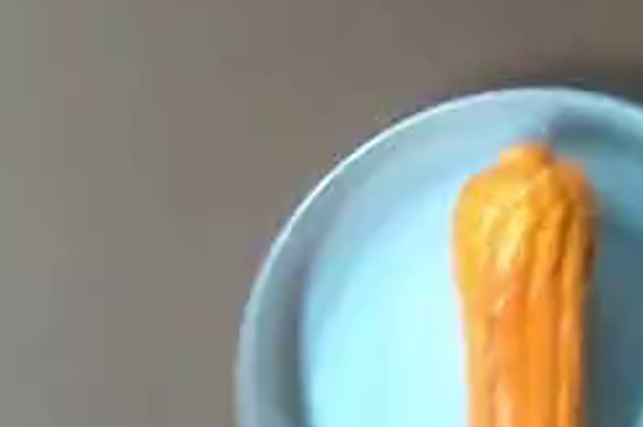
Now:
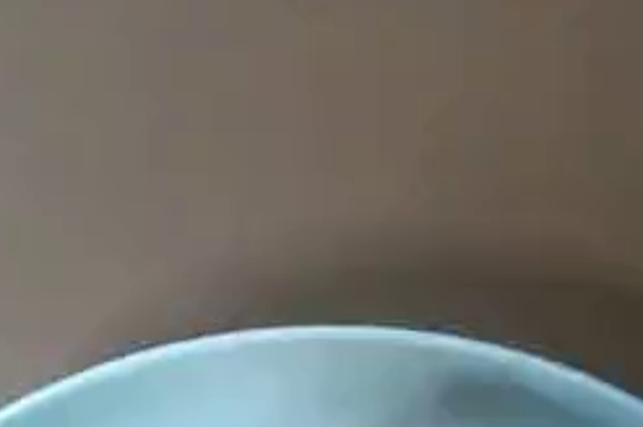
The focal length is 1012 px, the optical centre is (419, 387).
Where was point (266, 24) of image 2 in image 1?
out of view
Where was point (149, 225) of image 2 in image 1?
[444, 49]
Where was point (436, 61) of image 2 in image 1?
out of view
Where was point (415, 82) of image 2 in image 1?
out of view
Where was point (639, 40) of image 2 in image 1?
out of view
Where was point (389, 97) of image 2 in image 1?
out of view
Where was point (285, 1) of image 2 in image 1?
out of view
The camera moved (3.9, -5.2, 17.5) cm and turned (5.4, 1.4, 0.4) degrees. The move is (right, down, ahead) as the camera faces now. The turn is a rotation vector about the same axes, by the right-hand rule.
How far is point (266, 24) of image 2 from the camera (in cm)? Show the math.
In image 1: out of view, so can't triangulate
Estimated depth: about 14.5 cm
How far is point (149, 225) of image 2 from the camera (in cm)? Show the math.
In image 1: (444, 49)
Lens distortion: small
Corrected for the turn = (444, 49) rotated by (-5.4, -1.4, -0.4) degrees = (417, 152)
Disparity in x = 417 - 149 = 268 px
Pixels from centre = 417 - 419 = -2 px
Depth = (focal length * move right - pixels from centre * move ahead) / disparity = (1012 * 3.9 - (-2) * 17.5) / 268 = (3946.8 - (-35)) / 268 = 3981.8 / 268 = 14.9 cm
